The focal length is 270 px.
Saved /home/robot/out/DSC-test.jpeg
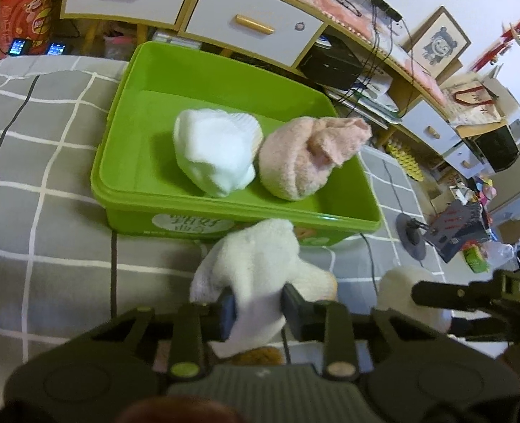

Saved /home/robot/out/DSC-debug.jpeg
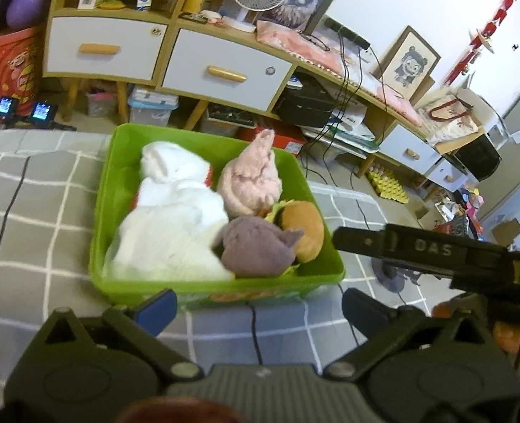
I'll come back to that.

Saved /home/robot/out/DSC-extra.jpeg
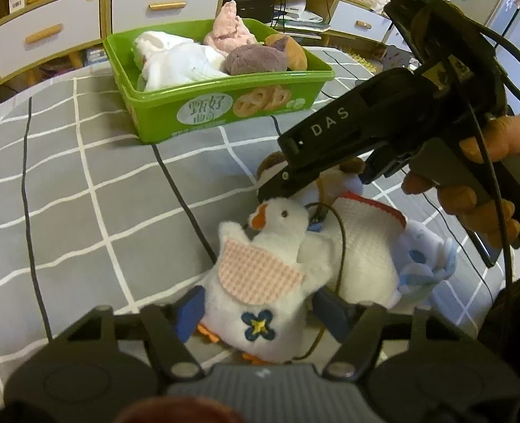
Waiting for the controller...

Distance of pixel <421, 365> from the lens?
Estimated at 5.1 cm.
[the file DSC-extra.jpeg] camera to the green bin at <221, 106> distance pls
25.4 cm, roughly.
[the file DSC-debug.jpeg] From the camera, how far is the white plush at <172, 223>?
Looks like 20.5 cm.
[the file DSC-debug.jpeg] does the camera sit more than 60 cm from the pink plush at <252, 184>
No
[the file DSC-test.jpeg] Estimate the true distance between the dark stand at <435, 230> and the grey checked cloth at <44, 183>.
Roughly 47.0 cm in a straight line.
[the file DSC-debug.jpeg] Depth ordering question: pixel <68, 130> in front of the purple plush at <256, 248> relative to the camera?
No
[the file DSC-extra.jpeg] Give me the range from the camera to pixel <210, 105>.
24.5 cm or so.
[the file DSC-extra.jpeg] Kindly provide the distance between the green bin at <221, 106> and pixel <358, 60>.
About 148.3 cm.
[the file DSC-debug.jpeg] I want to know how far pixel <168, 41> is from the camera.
Depth: 60.5 cm.
